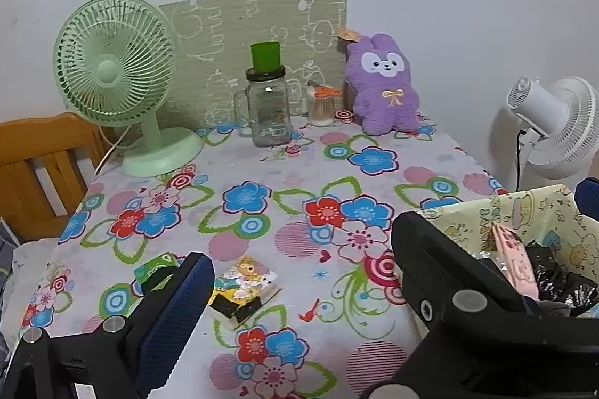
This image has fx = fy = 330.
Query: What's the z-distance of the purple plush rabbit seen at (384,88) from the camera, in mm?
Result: I'd estimate 609mm.
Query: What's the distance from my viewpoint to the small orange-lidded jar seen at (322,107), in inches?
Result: Roughly 25.5in.
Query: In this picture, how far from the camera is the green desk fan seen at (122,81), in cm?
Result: I'd estimate 39.0cm.
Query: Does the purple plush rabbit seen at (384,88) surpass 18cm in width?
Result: No
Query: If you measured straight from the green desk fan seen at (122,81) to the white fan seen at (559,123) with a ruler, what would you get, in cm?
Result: Looks like 90.8cm.
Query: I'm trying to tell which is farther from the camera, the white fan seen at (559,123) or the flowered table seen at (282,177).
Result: The white fan is more distant.
